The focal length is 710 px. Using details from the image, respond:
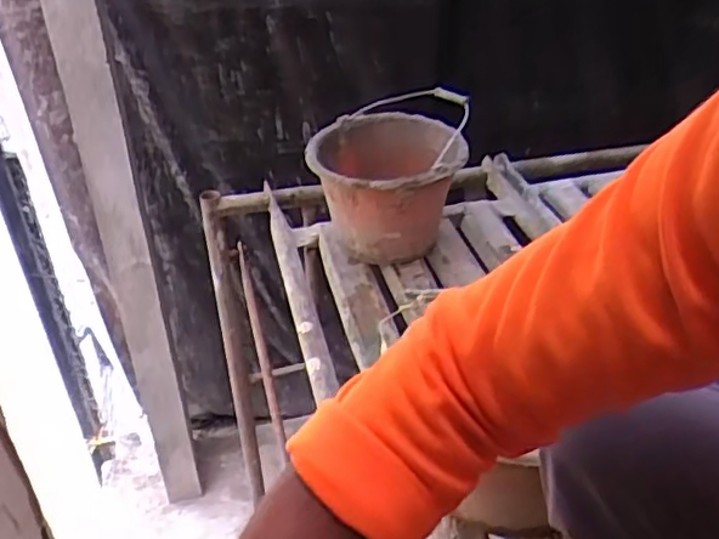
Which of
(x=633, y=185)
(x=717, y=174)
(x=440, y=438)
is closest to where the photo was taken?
(x=717, y=174)

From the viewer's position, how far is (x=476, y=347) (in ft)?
1.252

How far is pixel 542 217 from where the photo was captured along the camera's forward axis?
1470mm

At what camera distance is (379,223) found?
3.968 ft

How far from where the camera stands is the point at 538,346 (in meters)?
0.361

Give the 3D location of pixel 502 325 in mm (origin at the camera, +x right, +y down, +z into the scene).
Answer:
(75, 30, 373)

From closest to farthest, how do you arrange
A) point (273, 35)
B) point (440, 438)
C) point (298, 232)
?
point (440, 438), point (298, 232), point (273, 35)

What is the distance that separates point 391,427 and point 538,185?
1.236 meters

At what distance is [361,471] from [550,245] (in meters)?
0.157

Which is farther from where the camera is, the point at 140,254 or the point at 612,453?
the point at 140,254

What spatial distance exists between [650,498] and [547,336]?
21.6cm

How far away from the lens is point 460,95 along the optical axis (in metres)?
1.303

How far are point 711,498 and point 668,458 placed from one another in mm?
36

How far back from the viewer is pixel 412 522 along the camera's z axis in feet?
1.297

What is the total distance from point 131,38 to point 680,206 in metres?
2.552

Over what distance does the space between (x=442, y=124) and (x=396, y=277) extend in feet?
1.048

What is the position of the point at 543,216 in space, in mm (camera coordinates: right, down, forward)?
(380, -109, 1472)

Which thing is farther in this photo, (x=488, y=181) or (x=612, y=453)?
(x=488, y=181)

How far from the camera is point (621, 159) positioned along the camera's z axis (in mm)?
1684

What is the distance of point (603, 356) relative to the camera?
34.6 centimetres

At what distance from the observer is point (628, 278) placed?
332 millimetres

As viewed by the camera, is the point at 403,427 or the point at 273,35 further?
the point at 273,35

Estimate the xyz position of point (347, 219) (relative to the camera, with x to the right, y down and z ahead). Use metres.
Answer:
(-0.020, -0.086, 1.219)
